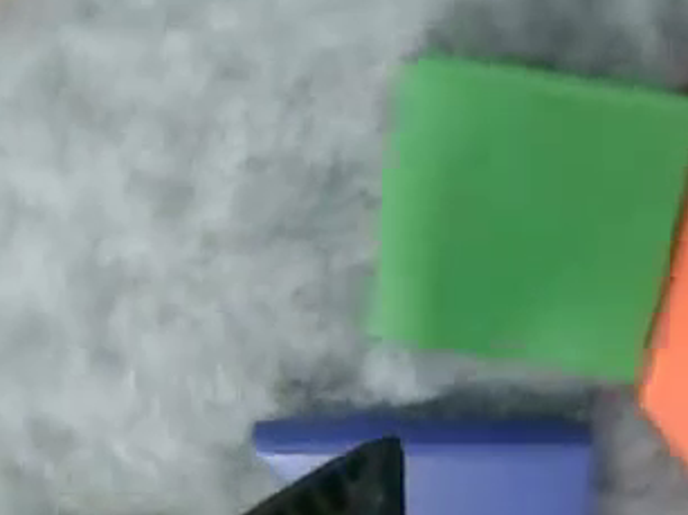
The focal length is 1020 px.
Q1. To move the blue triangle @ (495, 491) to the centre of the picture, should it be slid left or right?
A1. Left.

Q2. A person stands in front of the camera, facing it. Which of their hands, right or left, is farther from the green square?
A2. Right.

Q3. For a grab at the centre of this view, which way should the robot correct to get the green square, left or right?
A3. Right.

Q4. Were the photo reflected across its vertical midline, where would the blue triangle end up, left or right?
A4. Left.

